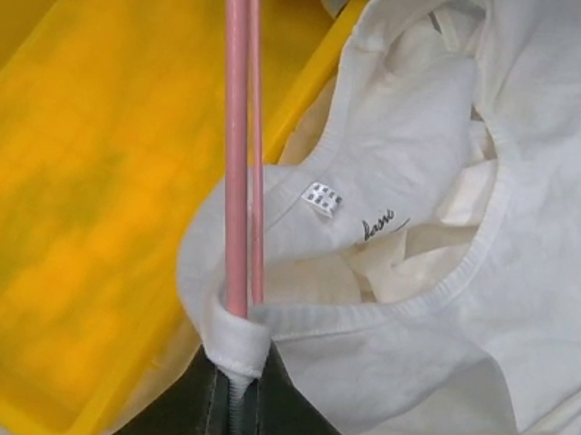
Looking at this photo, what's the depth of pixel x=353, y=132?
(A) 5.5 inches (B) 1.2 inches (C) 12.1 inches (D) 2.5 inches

C

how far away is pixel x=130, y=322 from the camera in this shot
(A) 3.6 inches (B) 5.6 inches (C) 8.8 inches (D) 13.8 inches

D

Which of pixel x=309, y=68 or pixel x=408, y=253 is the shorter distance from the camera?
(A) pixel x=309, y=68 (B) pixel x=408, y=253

B

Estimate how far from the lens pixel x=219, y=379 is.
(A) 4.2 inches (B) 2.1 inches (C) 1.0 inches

A

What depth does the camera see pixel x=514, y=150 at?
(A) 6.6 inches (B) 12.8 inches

B

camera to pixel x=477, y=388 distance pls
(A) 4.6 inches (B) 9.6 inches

B

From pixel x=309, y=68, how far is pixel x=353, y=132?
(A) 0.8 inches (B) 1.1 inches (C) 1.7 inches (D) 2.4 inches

D

